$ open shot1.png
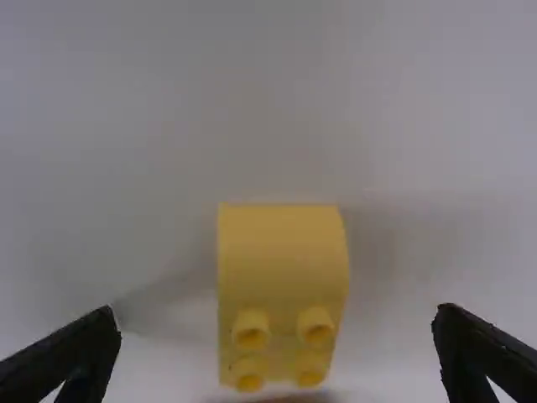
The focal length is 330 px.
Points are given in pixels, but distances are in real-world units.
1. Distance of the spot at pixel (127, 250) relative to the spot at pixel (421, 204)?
3.4 inches
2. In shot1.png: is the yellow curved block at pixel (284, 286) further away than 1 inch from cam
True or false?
True
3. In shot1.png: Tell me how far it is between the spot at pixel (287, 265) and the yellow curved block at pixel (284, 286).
0.2 inches
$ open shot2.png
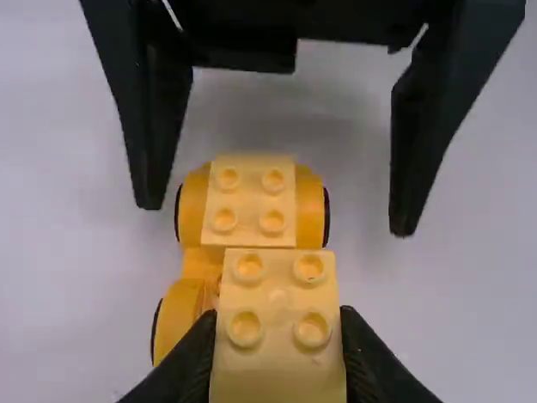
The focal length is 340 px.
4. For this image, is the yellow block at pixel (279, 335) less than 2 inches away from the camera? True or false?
False
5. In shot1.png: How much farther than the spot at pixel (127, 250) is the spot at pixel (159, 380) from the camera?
1.1 inches
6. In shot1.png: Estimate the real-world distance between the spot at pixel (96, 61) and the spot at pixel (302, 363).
3.5 inches
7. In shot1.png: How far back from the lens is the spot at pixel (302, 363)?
3.4 inches
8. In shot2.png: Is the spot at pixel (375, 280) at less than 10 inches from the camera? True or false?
True
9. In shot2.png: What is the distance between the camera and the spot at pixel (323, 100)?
7.9 inches
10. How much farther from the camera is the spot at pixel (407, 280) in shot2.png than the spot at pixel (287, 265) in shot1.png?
2.8 inches
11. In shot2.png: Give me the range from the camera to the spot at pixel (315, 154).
7.1 inches
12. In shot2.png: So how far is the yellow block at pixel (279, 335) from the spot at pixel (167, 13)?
4.6 inches
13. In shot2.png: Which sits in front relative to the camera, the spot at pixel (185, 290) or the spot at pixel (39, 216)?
The spot at pixel (185, 290)
